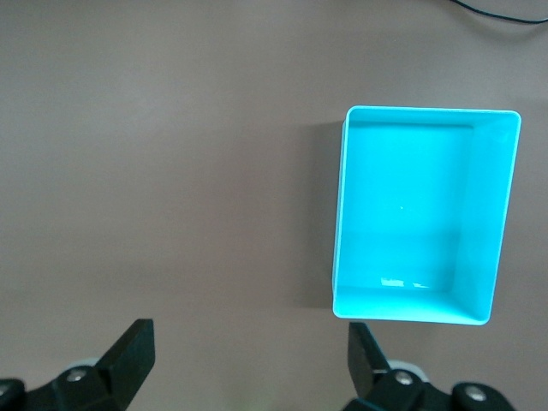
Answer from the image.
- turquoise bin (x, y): [488, 214]
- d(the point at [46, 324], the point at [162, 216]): 0.337 m
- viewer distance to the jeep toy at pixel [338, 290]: can't see any jeep toy
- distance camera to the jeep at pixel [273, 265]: no jeep in this image
